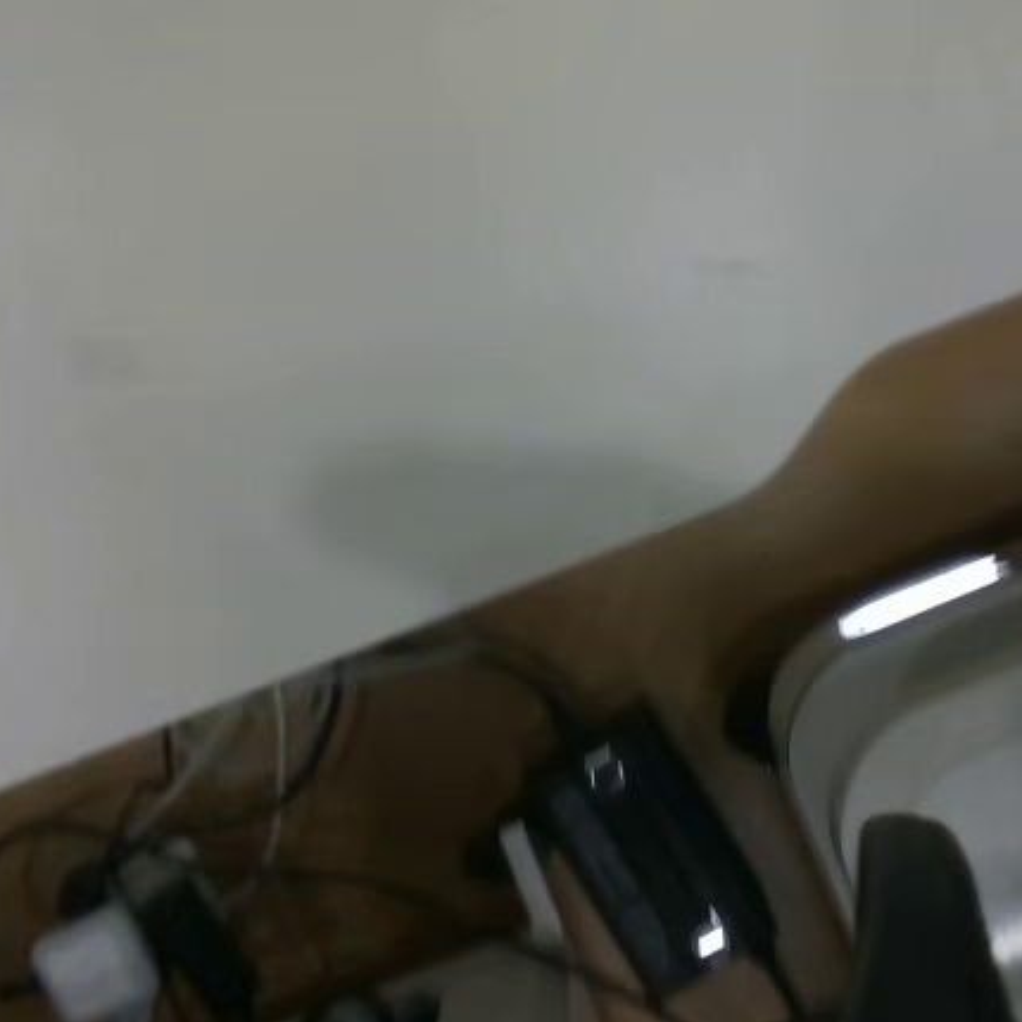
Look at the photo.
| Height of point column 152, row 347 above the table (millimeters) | 0 |
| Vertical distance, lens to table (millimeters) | 420 |
